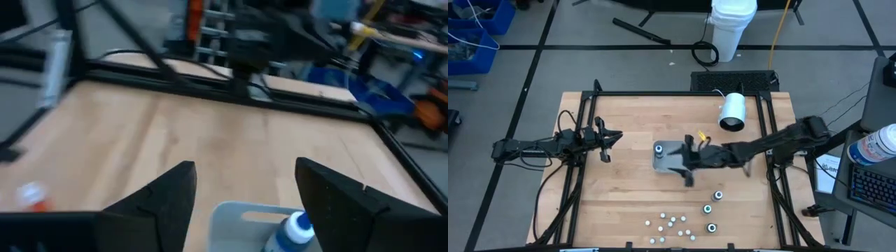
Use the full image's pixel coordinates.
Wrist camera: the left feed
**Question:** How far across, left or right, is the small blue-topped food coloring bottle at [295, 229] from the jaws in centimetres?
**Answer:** right 5.9

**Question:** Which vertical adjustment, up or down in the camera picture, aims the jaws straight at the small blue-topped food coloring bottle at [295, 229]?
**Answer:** down

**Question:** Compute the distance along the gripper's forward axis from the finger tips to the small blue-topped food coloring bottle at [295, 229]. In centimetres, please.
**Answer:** 8.0

